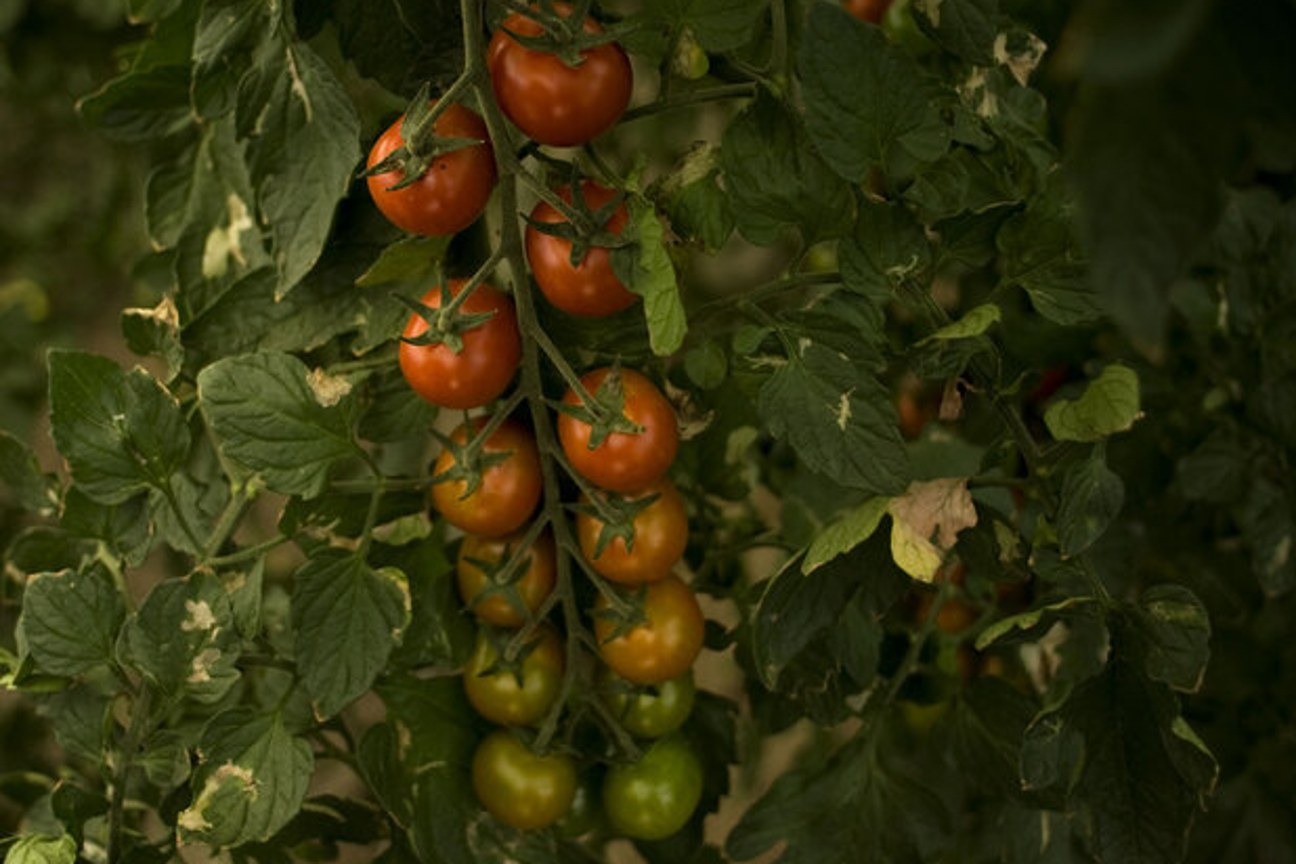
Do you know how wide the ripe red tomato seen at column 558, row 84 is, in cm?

3.2 centimetres

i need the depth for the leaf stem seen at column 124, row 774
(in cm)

35.1 centimetres

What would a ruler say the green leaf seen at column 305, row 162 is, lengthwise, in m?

0.058 metres

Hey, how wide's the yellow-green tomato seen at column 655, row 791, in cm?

2.4 centimetres

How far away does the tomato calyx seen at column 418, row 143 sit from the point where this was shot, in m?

0.303 metres

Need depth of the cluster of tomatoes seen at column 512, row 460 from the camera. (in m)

0.356 metres

